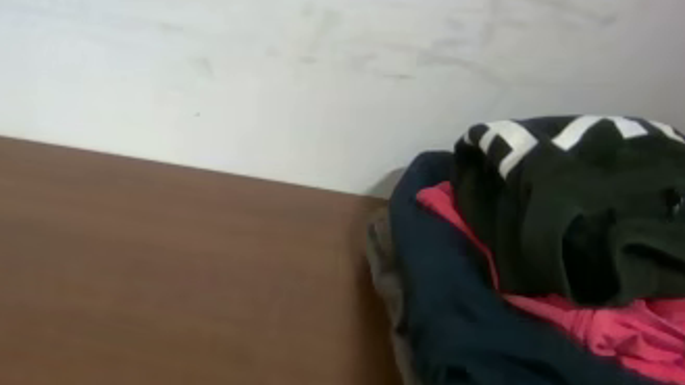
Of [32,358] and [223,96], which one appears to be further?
[223,96]

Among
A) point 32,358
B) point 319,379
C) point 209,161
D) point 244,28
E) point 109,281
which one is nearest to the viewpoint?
point 32,358

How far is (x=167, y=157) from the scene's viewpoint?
2.032 ft

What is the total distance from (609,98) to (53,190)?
466 mm

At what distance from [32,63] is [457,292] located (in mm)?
423

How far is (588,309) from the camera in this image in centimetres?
36.3

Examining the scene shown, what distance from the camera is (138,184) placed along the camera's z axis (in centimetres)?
56.7

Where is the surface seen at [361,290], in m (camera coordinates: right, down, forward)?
(0.012, 0.069, 0.486)

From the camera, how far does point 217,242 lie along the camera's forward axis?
50.5 cm

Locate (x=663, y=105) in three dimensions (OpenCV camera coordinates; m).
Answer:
(0.258, -0.070, 0.619)

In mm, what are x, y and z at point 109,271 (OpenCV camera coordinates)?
(-158, 54, 438)

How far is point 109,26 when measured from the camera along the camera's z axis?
56.7cm

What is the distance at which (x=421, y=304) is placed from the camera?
15.24 inches

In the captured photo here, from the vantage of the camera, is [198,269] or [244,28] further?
[244,28]

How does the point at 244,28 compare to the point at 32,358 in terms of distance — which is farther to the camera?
the point at 244,28

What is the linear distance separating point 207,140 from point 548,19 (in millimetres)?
299

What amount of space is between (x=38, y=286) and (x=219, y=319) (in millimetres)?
119

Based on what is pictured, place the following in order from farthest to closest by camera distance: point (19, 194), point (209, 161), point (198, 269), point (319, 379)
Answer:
point (209, 161)
point (19, 194)
point (198, 269)
point (319, 379)

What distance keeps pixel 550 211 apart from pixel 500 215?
0.044 m

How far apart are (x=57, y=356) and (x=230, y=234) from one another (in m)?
0.192

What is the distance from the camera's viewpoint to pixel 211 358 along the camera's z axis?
15.00 inches

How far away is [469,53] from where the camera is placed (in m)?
0.593

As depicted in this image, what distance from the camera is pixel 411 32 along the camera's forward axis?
584 millimetres
